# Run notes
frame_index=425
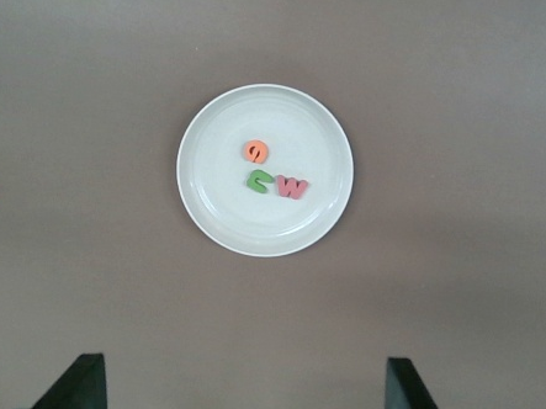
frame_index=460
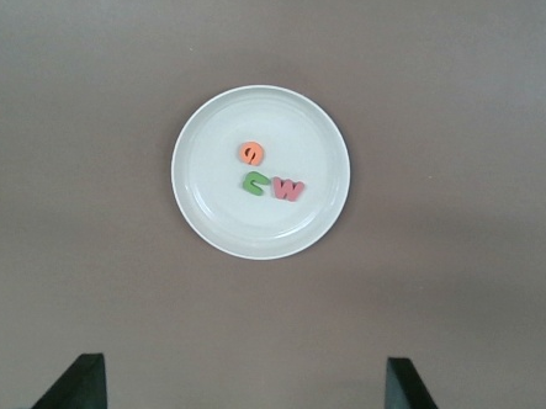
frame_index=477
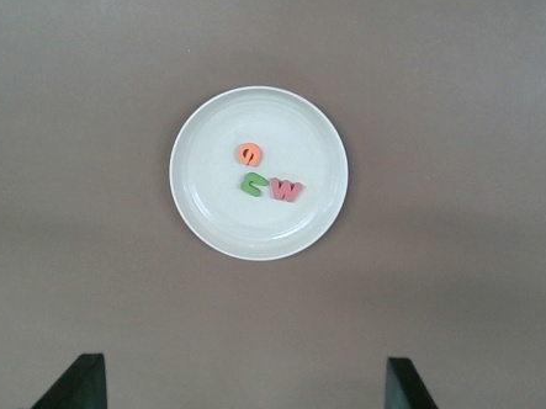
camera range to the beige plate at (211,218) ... 56 centimetres.
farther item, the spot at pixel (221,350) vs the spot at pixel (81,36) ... The spot at pixel (221,350).
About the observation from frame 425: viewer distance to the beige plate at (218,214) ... 57 centimetres.
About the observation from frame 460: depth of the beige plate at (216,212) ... 56 centimetres.
